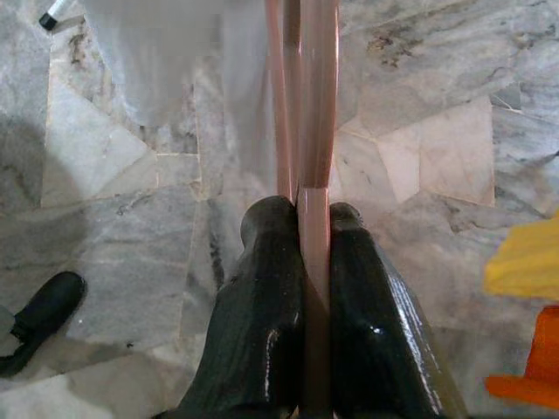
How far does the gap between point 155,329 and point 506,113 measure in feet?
3.42

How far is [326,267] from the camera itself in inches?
2.73

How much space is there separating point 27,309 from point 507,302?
987 millimetres

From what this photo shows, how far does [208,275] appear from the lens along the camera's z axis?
0.70 metres

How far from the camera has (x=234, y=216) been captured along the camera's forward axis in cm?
74.6

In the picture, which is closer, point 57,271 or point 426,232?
point 57,271

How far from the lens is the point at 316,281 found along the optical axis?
0.07 metres

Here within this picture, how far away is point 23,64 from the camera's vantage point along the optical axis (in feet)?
2.53

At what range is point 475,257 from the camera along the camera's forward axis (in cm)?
83.9

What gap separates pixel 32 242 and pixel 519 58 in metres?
1.35

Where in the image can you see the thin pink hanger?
(302,106)

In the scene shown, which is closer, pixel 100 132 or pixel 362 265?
pixel 362 265

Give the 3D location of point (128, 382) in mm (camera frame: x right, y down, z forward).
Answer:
(-271, 316, 632)

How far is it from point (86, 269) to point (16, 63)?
486 mm

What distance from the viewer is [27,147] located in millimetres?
719

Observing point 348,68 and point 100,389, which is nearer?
point 100,389

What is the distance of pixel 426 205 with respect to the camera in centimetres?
85.3

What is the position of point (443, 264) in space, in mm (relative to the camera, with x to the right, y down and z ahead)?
(375, 135, 818)
